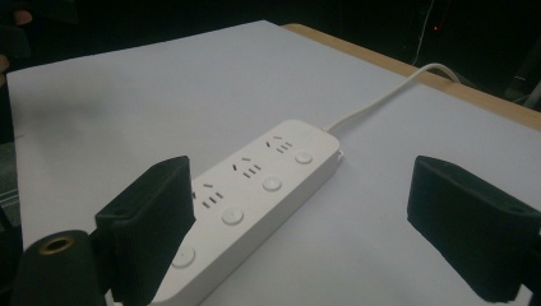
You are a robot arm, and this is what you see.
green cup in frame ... False
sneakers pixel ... Can't see any sneakers
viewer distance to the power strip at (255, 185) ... 222 millimetres
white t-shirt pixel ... Not in view
